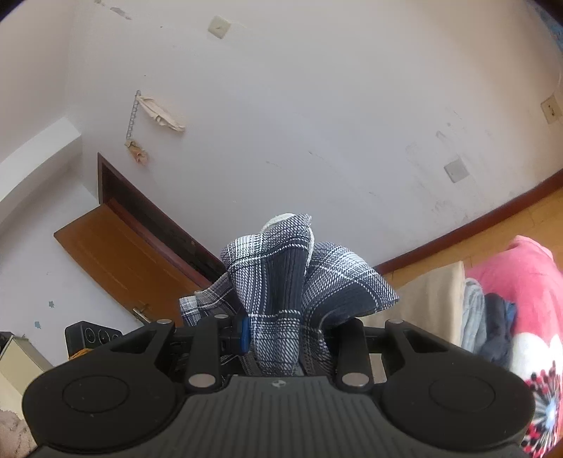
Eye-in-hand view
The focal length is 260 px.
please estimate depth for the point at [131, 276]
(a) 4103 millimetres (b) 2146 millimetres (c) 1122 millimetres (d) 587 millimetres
(b) 2146 millimetres

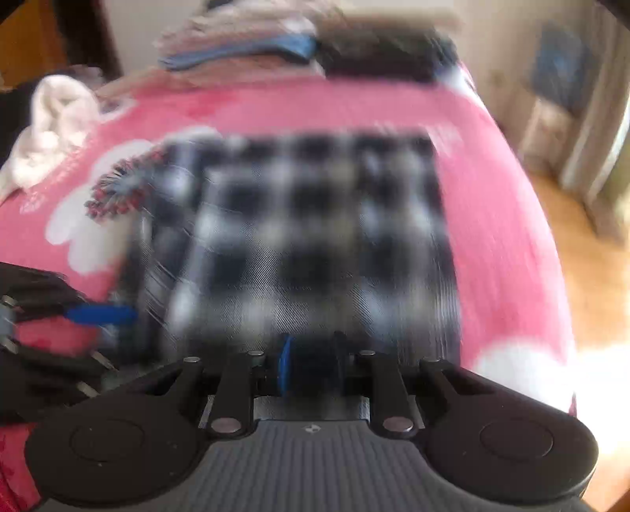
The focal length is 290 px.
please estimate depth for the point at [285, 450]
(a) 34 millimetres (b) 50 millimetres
(b) 50 millimetres

